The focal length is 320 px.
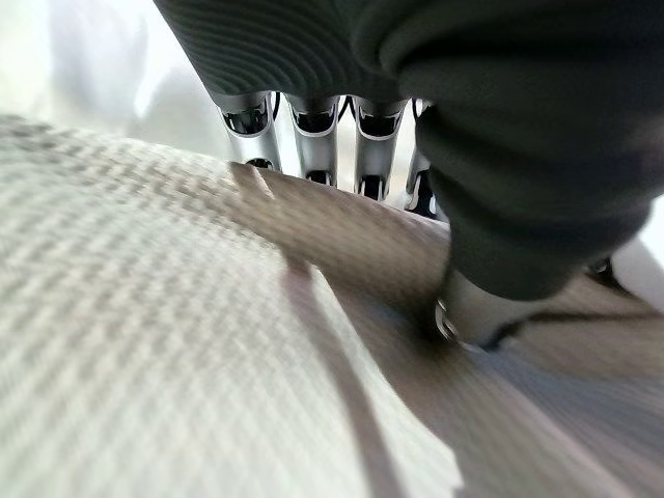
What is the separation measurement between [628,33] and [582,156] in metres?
0.015

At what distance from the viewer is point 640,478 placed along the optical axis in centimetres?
7.8

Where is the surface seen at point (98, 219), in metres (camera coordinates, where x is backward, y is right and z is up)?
(-0.074, -0.056, 0.011)

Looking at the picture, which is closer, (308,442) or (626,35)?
(626,35)

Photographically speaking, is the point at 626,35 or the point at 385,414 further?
the point at 385,414

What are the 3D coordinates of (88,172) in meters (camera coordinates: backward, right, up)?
(-0.081, -0.064, 0.024)

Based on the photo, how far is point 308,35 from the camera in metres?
0.066

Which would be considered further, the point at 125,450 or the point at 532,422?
the point at 532,422

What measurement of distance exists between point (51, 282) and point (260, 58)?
0.208 feet

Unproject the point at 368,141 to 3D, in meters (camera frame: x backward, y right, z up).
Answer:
(-0.120, 0.010, 0.047)

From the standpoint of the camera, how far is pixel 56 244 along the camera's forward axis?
0.217 feet

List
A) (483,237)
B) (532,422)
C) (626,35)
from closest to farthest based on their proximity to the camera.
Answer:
(626,35)
(483,237)
(532,422)

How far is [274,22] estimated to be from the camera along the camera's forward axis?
0.208ft

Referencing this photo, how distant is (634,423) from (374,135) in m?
0.118

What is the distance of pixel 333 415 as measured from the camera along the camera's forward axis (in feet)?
0.235

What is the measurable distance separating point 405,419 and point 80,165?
103mm

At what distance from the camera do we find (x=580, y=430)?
85mm

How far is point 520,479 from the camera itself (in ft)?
0.242

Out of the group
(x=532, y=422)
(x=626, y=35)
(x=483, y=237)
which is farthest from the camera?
(x=532, y=422)

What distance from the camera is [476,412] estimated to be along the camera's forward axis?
3.32 inches

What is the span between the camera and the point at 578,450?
0.080m

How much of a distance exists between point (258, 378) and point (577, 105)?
71 mm

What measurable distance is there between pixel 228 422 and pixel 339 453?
2.4cm
